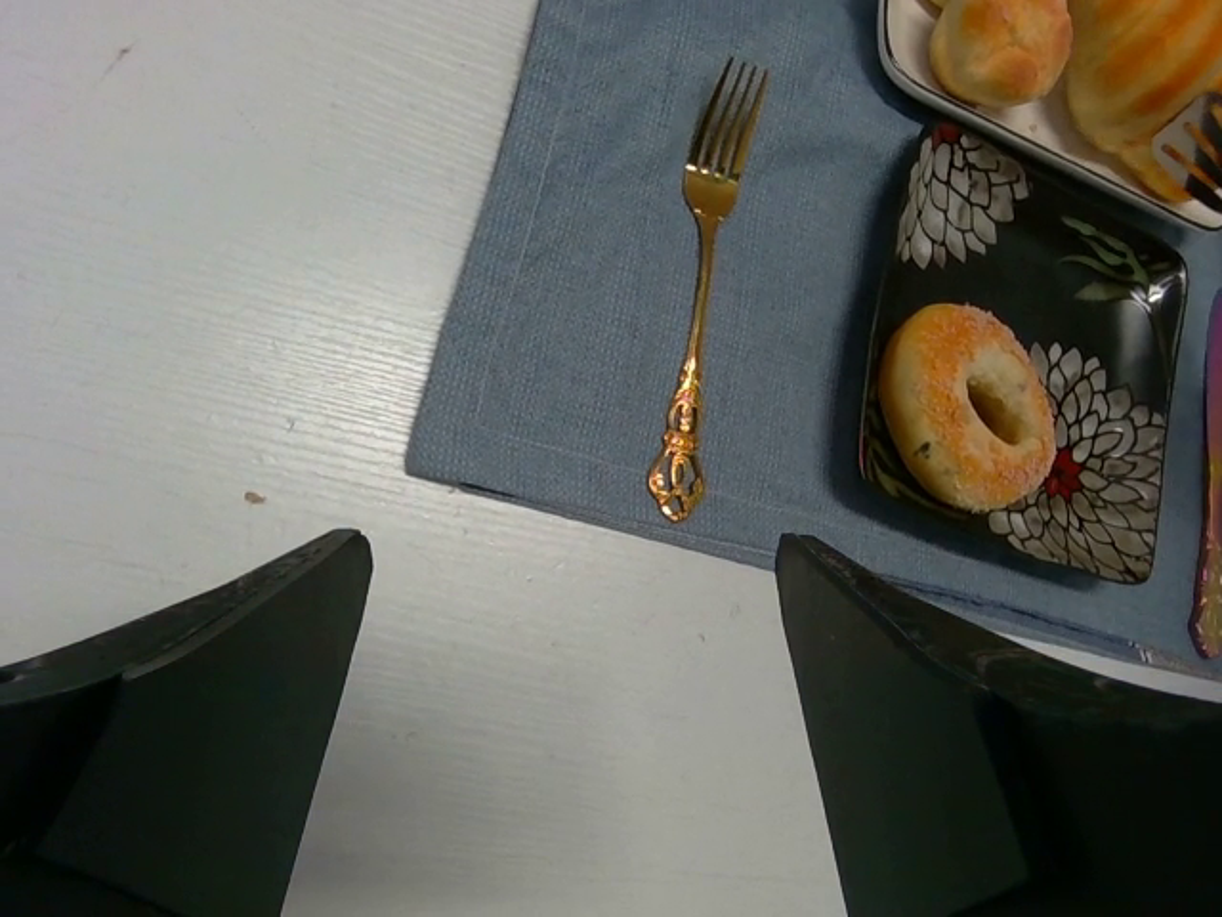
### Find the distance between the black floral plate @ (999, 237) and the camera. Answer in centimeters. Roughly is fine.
The black floral plate @ (999, 237) sits about 39 centimeters away.

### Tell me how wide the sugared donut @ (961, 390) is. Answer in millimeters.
It measures about 74 millimeters.

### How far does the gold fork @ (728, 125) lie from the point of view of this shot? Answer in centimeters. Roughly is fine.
It's 34 centimeters away.

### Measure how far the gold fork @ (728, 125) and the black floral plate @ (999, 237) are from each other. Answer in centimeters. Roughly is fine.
They're about 16 centimeters apart.

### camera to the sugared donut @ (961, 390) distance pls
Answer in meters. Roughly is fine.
0.32 meters or so.

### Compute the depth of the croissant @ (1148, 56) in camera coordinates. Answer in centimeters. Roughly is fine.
Looks like 36 centimeters.

